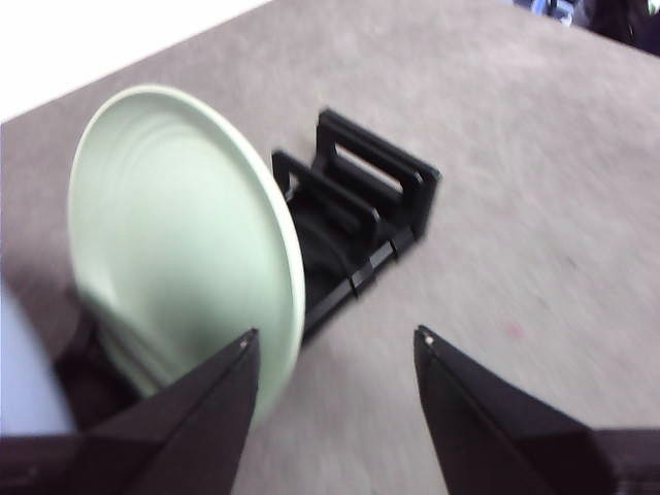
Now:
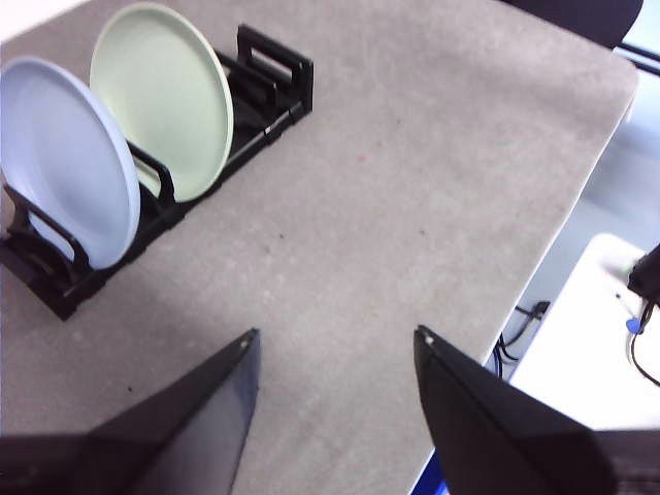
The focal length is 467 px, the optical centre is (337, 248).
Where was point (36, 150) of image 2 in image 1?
out of view
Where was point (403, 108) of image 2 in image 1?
[575, 238]
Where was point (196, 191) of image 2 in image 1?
hidden
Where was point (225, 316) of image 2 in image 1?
out of view
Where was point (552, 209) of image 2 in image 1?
out of view
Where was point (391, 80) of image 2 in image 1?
[547, 189]
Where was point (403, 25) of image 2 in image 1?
[554, 103]
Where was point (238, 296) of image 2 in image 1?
out of view
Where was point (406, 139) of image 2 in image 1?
[590, 297]
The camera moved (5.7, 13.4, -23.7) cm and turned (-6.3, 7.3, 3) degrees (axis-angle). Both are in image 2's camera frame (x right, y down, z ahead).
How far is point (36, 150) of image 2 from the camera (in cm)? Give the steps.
Match in image 1: out of view, so can't triangulate
Depth by eye ≈ 47.6 cm
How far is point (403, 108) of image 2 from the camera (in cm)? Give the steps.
Match in image 1: (575, 238)
Lens distortion: small
Without the rotation = (575, 238) rotated by (6.3, -7.3, -3) degrees = (504, 178)
Shift in x = 504 − 403 = 101 px
Pixels from centre = 504 − 337 = 167 px
Depth = (focal length × move right − pixels from centre × move ahead) / shift = (467 × 5.7 − 167 × (-23.7)) / 101 = (2661.9 − (-3957.9)) / 101 = 6619.8 / 101 = 65.5 cm
